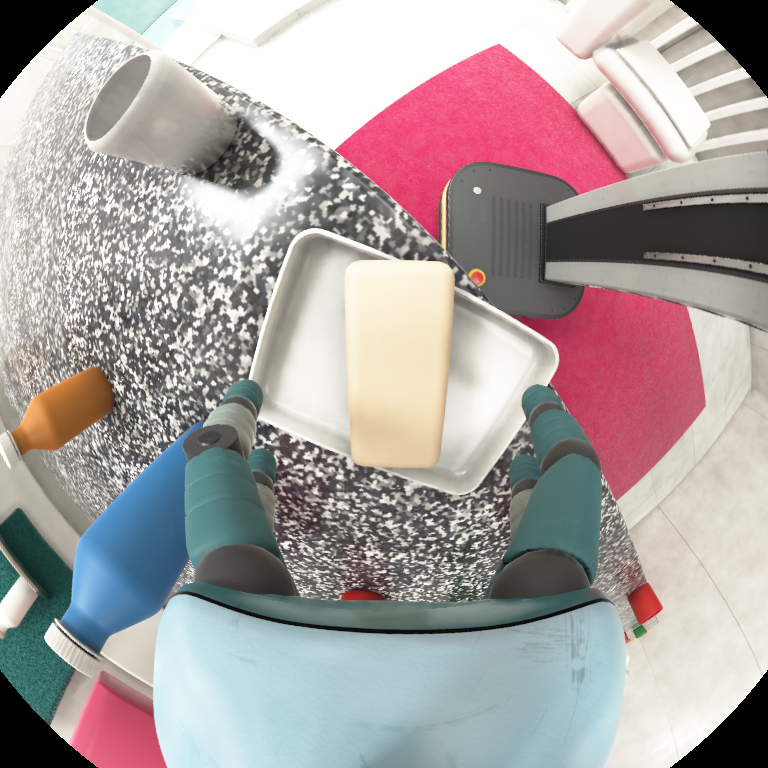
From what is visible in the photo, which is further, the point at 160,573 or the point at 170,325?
the point at 170,325

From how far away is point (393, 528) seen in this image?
0.253m

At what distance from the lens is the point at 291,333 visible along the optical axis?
184 millimetres

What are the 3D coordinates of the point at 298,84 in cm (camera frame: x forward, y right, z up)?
(64.6, -33.1, 116.1)

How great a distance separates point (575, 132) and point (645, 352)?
100.8 centimetres

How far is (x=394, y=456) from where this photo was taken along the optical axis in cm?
16.5

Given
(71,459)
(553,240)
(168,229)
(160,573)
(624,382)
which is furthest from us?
(624,382)

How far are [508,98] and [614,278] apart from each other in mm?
903

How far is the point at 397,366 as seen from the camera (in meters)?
0.145

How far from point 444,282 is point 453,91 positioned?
45.37 inches

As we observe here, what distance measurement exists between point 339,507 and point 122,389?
25.9 cm

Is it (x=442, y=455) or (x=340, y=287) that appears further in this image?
(x=442, y=455)

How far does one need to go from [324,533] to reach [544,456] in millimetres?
252

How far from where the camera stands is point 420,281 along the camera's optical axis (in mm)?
129

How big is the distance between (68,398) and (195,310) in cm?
17.4

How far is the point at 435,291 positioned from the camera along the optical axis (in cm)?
13.0

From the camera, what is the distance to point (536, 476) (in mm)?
112

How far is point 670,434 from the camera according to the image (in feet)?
3.600

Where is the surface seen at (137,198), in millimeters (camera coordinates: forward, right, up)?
(146, -213, 161)

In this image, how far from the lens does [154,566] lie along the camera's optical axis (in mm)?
102

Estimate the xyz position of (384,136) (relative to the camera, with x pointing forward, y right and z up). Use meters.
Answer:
(0.732, 0.002, 0.846)

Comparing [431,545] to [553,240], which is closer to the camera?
[431,545]

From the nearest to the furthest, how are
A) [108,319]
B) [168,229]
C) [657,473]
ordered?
[168,229], [108,319], [657,473]
